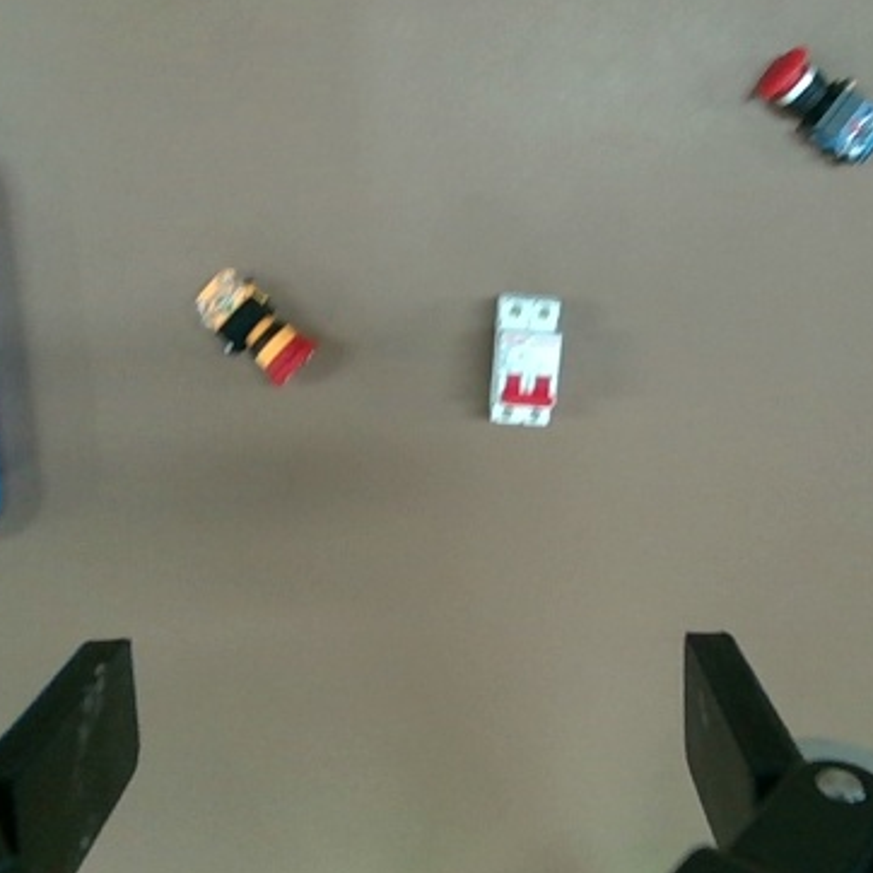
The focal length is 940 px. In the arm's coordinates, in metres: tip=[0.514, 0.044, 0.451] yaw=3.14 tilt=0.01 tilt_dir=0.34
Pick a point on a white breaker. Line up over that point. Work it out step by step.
White breaker: at (526, 355)
Where the gripper would land: (455, 320)
Error right in the image ~ 0.043 m
Error up in the image ~ -0.014 m
Image right, in the arm's axes = (cos(yaw), sin(yaw)) = (cos(3.14), sin(3.14)) = (-1.000, 0.002)
Image up, in the arm's axes = (-sin(yaw), cos(yaw)) = (-0.002, -1.000)
Move = error right * image right + error up * image up = 0.043 * (-1.000, 0.002) + (-0.014) * (-0.002, -1.000) = (-0.043, 0.014) m
Target = tip + move = (0.514, 0.044) + (-0.043, 0.014) = (0.471, 0.058) m
Distance to move = sqrt((-0.043)**2 + 0.014**2) = 0.045 m
Already lined up (within 0.02 m)? 0.045 >= 0.02, so no
